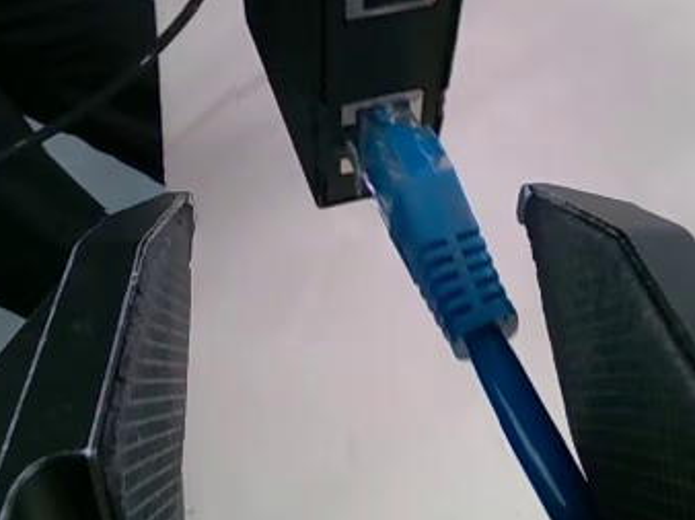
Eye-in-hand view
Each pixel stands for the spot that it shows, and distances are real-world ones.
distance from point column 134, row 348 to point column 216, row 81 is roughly 26.9 centimetres
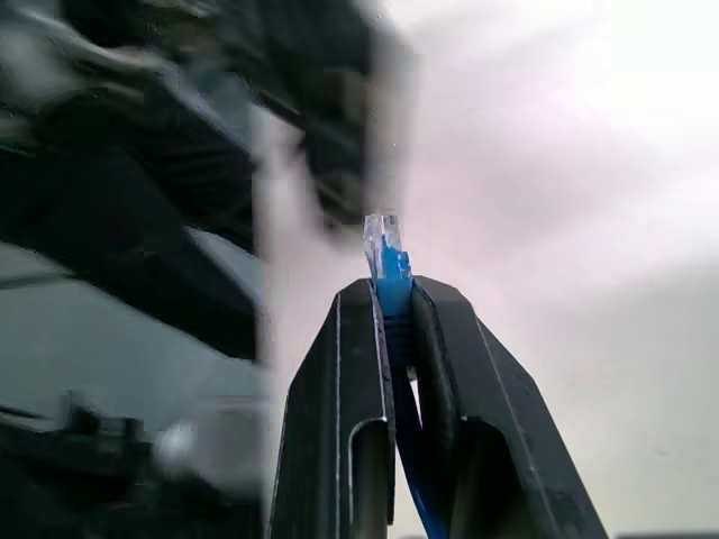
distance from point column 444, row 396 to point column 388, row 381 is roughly 0.8 centimetres
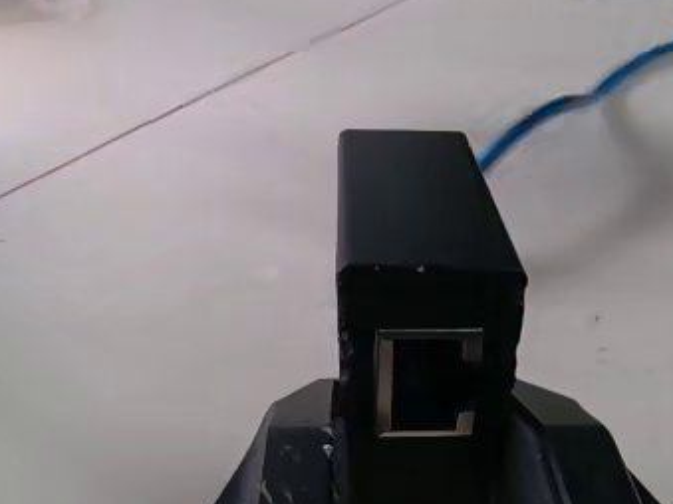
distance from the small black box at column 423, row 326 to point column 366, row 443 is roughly 1.5 centimetres
